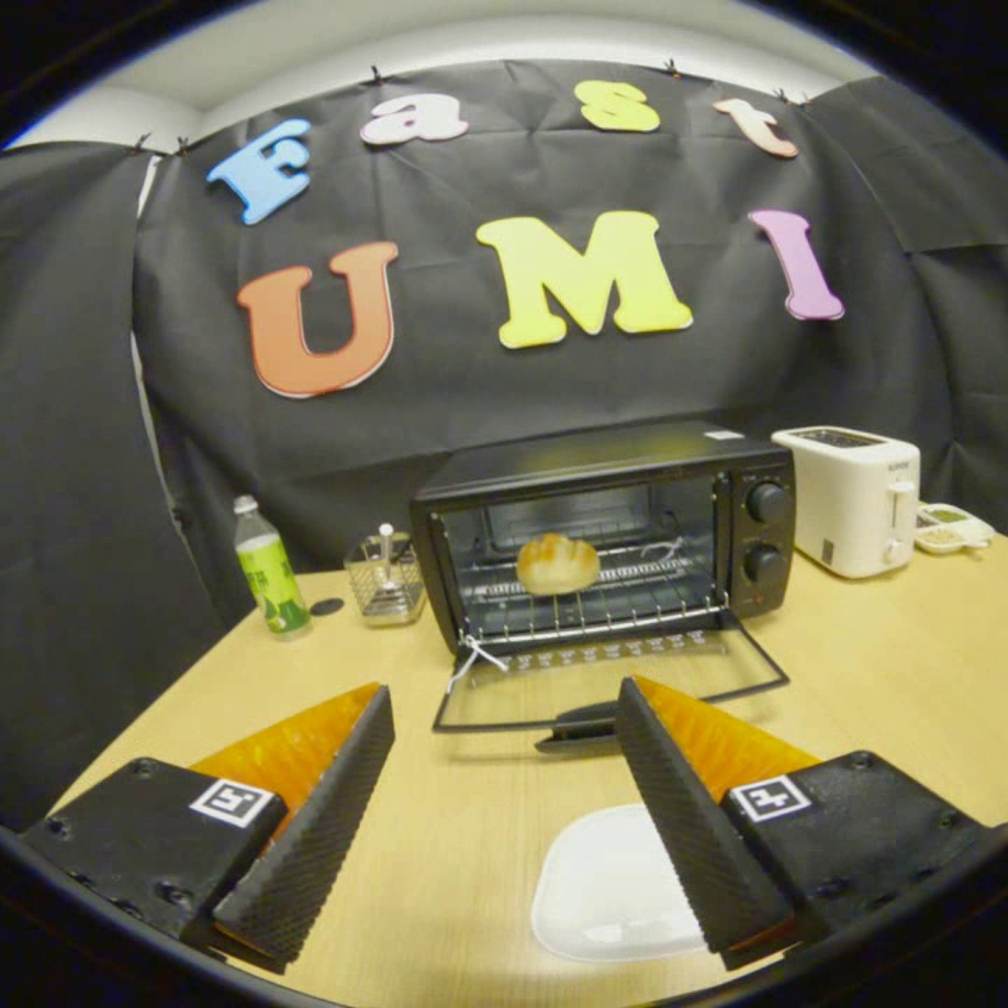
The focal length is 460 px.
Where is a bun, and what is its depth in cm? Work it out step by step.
Position in the image: (557, 564)
Endpoints: (515, 564), (599, 564)
Apparent size = 599 − 515 = 84 px
Actual size ≈ 7.4 cm
Distance = focal length × actual size / apparent size = 460 × 7.4 / 84 = 40.5 cm
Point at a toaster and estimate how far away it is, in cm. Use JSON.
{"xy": [853, 497], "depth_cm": 37.4}
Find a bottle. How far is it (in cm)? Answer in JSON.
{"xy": [269, 567], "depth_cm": 50.2}
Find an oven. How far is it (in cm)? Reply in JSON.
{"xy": [612, 538], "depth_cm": 56.8}
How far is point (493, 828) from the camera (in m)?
0.225
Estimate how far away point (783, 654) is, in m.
0.334
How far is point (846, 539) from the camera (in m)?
0.396
